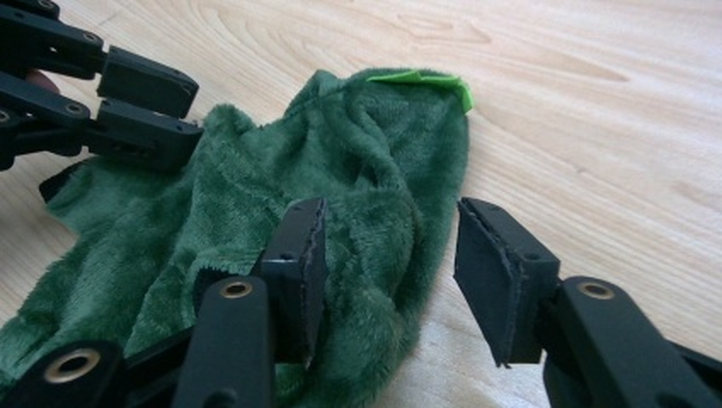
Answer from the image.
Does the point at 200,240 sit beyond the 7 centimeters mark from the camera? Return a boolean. True
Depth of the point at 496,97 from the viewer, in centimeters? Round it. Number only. 19
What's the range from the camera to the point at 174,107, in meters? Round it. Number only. 0.18
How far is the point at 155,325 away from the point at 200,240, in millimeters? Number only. 41
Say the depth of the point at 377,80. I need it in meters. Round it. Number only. 0.16
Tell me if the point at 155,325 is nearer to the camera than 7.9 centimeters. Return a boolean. False
